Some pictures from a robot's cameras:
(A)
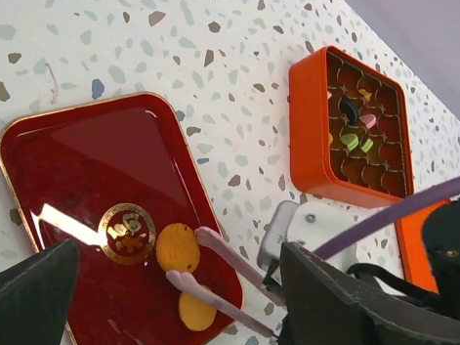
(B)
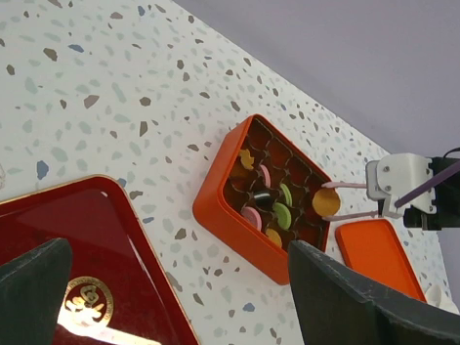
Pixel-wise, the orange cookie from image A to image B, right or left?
right
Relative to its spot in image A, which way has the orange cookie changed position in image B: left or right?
right
